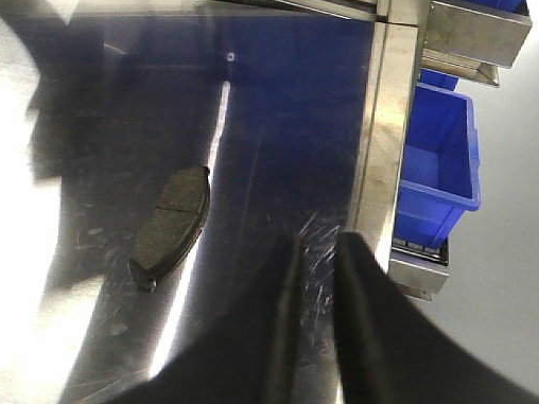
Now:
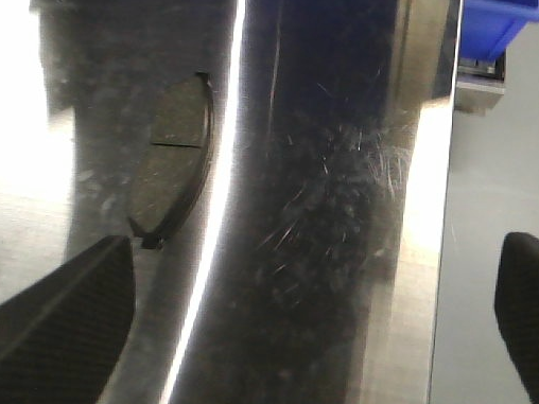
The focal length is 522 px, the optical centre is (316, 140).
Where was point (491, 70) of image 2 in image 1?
[436, 256]
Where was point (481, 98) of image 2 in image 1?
[427, 279]
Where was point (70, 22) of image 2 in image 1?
[101, 126]
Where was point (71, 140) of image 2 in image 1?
[87, 205]
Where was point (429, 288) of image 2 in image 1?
hidden
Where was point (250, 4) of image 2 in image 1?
[246, 126]
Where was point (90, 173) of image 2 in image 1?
[100, 229]
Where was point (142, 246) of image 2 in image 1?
[136, 286]
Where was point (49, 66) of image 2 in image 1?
[77, 152]
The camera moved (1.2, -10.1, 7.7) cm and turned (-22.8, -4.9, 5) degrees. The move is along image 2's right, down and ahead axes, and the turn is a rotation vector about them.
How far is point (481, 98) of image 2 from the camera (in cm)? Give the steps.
In image 1: (427, 279)
Lens distortion: small
Without the rotation = (427, 279) rotated by (22.8, 4.9, -5) degrees = (475, 56)
Shift in y = 56 - 98 = -42 px
Pixels from centre = 56 - 140 = -84 px
Depth = (focal length × move down - pixels from centre × move ahead) / shift = (522 × (-10.1) - (-84) × 7.7) / (-42) = (-5272.2 - (-646.8)) / (-42) = -4625.4 / (-42) = 110.1 cm
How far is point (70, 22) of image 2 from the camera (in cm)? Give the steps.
In image 1: (101, 126)
Lens distortion: small
Without the rotation = (101, 126) rotated by (22.8, 4.9, -5) degrees = (126, -73)
Shift in y = -73 - 22 = -95 px
Pixels from centre = -73 - 140 = -213 px
Depth = (focal length × move down - pixels from centre × move ahead) / shift = (522 × (-10.1) - (-213) × 7.7) / (-95) = (-5272.2 - (-1640.1)) / (-95) = -3632.1 / (-95) = 38.2 cm
